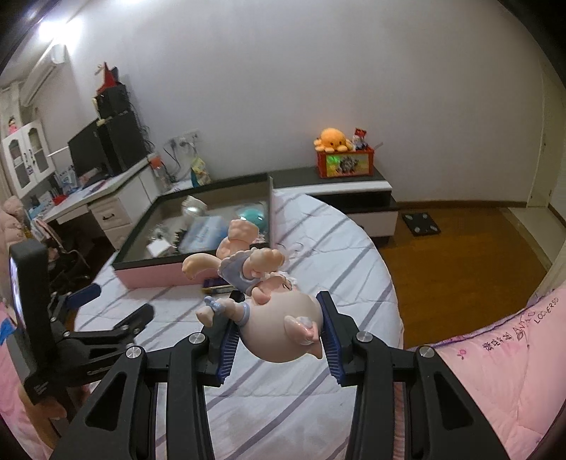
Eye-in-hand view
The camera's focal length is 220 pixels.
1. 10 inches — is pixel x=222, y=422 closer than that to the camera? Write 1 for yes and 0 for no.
1
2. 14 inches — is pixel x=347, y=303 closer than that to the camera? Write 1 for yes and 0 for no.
1
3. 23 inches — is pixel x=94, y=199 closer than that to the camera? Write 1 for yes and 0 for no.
0
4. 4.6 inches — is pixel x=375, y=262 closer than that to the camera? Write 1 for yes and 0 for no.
0
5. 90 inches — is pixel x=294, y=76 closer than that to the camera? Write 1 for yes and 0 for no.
1
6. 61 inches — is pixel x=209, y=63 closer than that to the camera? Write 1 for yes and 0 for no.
1
